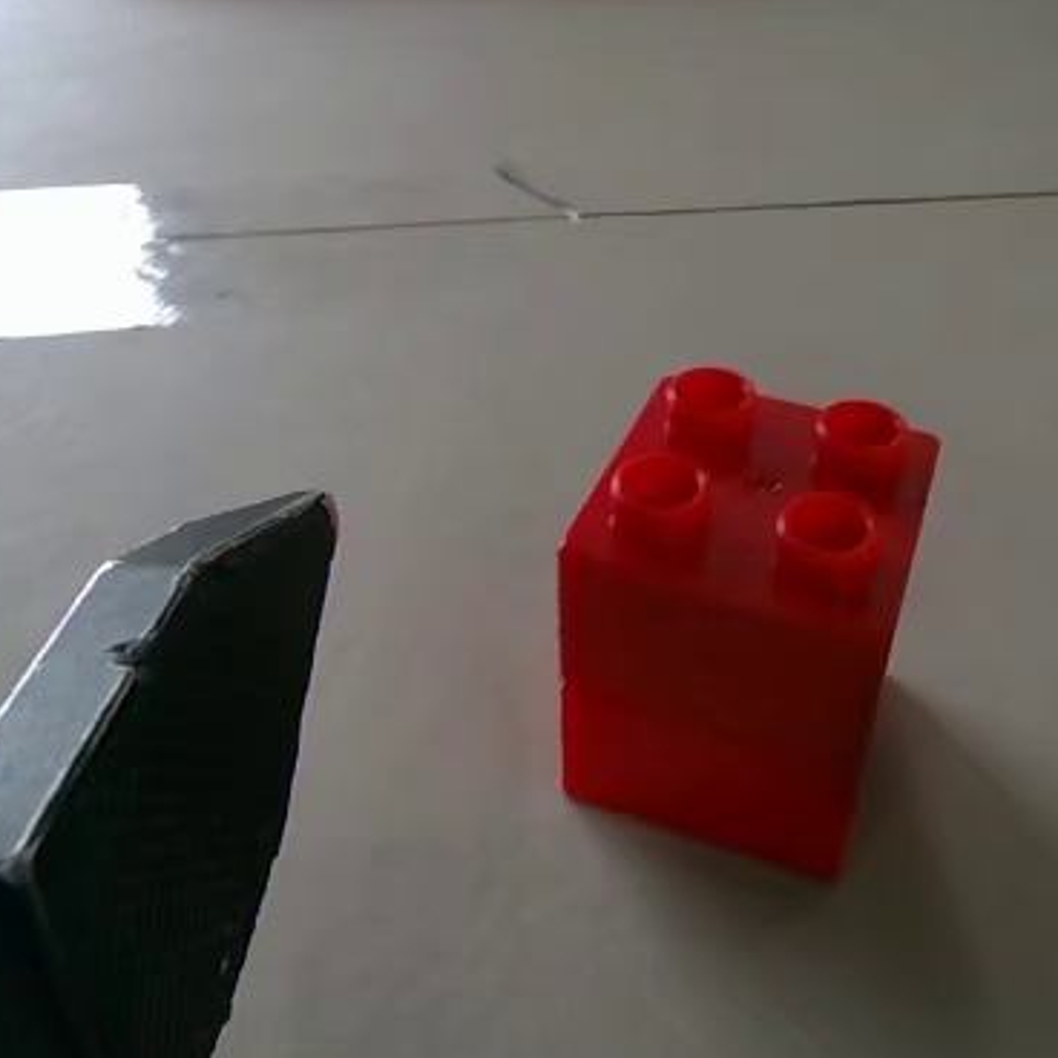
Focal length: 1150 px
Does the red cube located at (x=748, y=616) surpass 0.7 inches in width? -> Yep.
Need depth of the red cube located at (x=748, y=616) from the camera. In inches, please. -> It's roughly 4 inches from the lens.
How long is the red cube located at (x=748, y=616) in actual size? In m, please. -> Maybe 0.05 meters.
